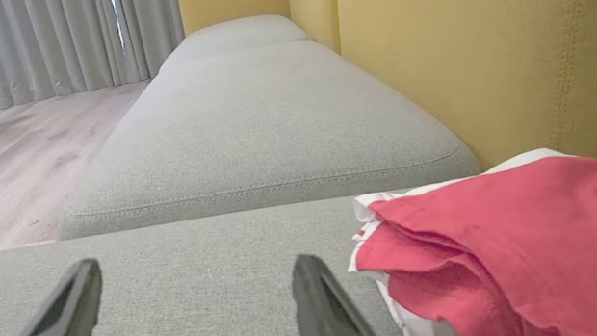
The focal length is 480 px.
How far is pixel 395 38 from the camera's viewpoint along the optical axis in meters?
1.022

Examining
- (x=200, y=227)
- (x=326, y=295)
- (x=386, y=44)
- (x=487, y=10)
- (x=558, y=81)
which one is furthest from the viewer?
(x=386, y=44)

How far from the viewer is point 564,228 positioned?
0.717 feet

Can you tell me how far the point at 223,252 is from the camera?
35.3cm

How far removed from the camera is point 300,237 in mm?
368

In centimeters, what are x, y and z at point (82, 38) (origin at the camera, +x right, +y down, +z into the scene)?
(-160.4, -98.4, 345.5)

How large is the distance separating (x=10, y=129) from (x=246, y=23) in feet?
5.344

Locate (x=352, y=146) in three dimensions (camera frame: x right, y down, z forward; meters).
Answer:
(0.065, -0.025, 0.632)

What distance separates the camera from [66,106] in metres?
3.091

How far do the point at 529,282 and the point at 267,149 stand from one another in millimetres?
484

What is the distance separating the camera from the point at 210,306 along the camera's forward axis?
0.930 ft

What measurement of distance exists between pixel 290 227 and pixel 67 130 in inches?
94.86

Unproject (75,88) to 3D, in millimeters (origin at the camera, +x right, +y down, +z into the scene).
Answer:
(-1733, -649, 3570)

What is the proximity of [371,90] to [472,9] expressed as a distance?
20.5cm

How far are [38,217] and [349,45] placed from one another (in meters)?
1.080

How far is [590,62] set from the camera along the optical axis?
54.9cm

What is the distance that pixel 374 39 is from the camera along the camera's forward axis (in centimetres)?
117.3

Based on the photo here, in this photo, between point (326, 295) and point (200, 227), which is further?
point (200, 227)

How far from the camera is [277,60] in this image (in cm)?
121.7

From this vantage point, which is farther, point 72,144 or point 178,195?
point 72,144

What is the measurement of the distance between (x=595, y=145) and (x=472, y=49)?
0.198m

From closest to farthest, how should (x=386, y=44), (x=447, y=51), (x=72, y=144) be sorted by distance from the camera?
(x=447, y=51), (x=386, y=44), (x=72, y=144)
